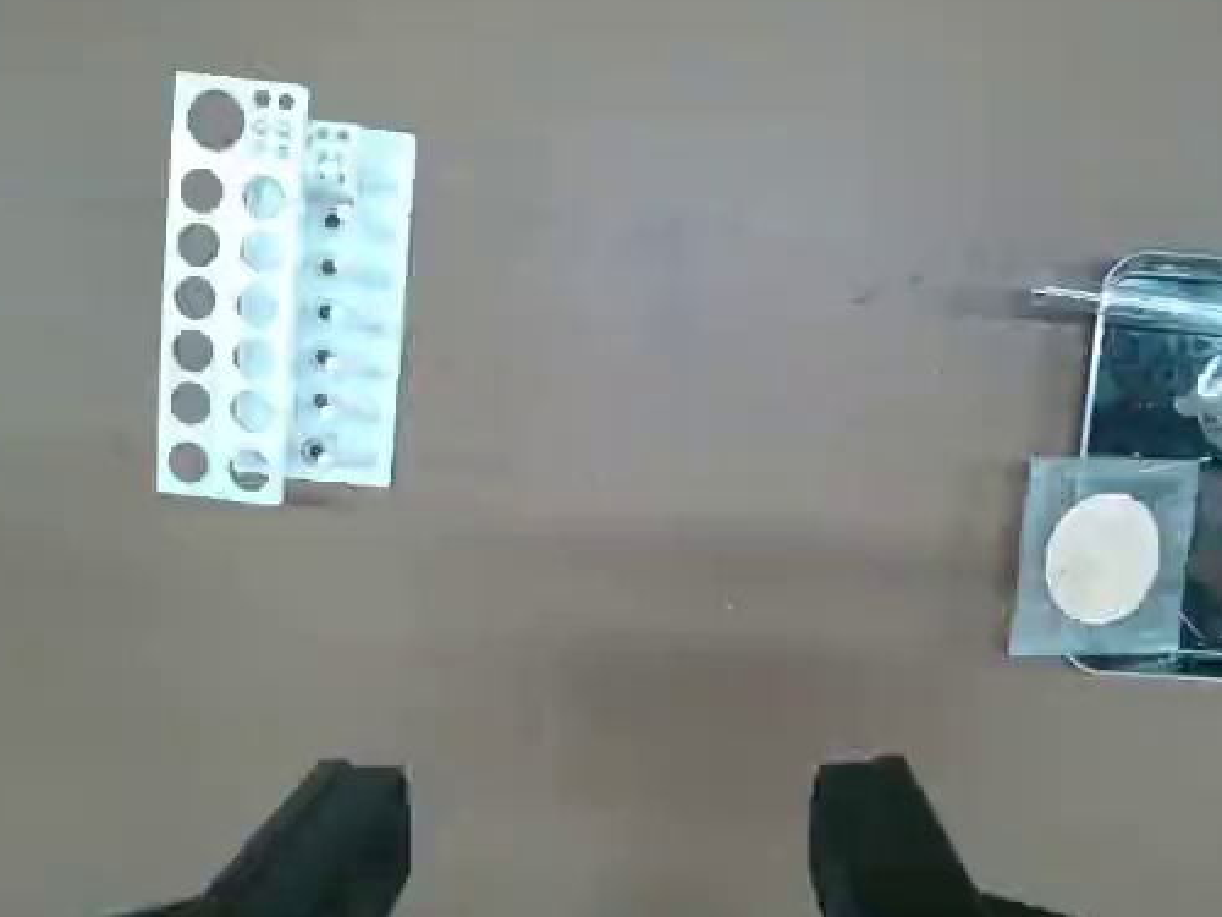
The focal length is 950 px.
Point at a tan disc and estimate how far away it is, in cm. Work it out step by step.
Location: (1101, 556)
Edge pixels: (1096, 625), (1107, 493)
Size in the image = sqrt((1107 - 1096)**2 + (625 - 493)**2) = 132 px
Actual size ~ 8.4 cm
Distance = focal length * actual size / size in the image = 950 * 8.4 / 132 = 60.5 cm
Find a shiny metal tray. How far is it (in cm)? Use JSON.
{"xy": [1145, 363], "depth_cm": 58.9}
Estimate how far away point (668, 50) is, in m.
0.571
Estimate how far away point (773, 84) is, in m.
0.572
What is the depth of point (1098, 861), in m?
0.636
